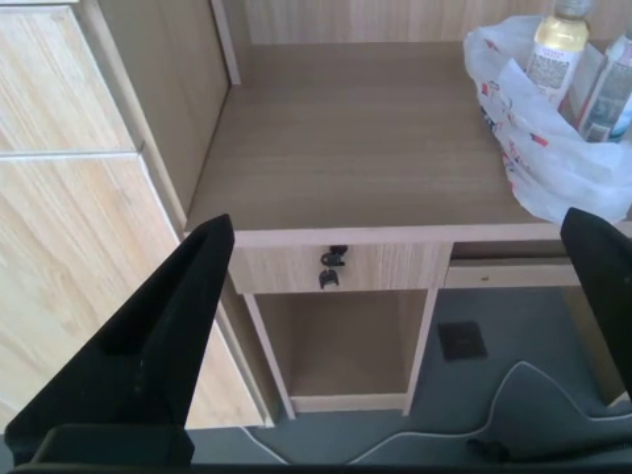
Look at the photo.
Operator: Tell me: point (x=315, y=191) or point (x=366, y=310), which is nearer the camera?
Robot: point (x=315, y=191)
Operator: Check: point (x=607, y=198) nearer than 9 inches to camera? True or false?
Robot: false
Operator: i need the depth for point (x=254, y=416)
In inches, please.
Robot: 39.4 inches
